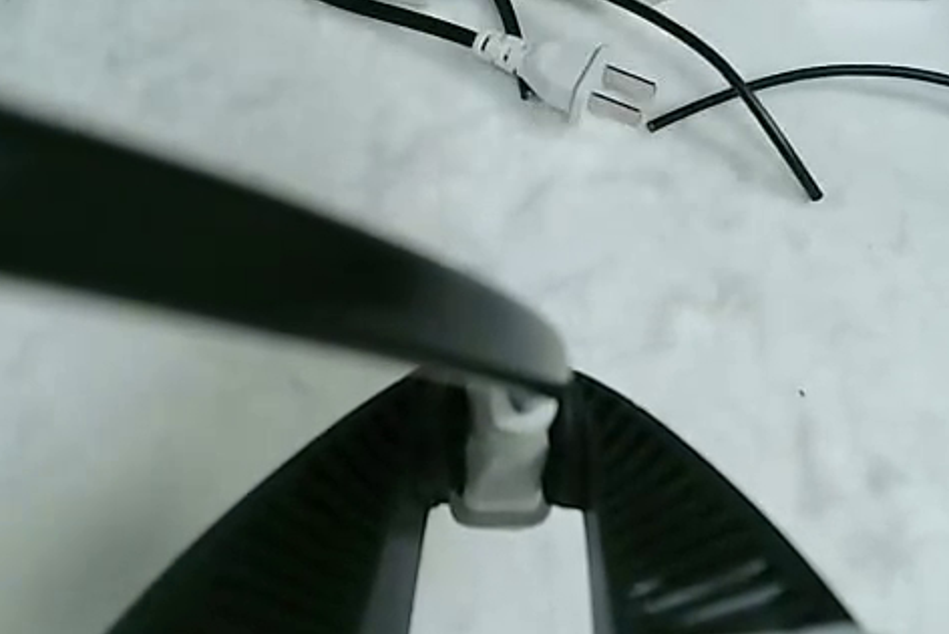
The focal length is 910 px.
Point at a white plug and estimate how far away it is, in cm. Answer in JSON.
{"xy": [574, 77], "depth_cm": 26.7}
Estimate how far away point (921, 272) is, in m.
0.254
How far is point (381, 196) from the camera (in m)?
0.253
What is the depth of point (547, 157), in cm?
26.3
